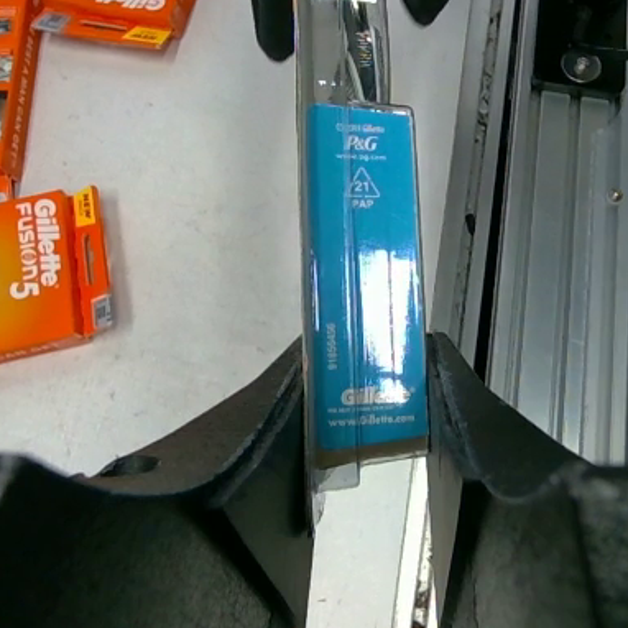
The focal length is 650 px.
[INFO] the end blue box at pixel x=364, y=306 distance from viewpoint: 0.120 metres
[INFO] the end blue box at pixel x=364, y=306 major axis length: 0.066 metres
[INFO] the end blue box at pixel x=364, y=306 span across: 0.022 metres
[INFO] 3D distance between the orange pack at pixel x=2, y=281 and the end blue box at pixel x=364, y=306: 0.364 metres
